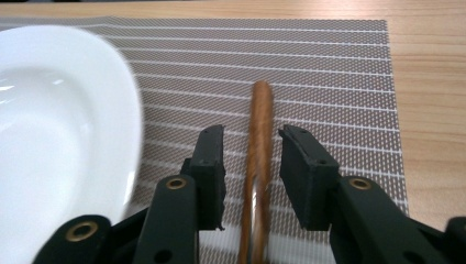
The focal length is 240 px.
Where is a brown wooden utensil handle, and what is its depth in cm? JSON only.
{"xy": [254, 220], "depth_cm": 11.0}
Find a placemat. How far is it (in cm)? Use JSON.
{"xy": [198, 59], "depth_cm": 17.5}
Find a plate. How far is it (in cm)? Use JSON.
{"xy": [71, 112], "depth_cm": 15.3}
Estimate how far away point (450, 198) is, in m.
0.11
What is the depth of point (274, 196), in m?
0.12
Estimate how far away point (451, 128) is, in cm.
12.4
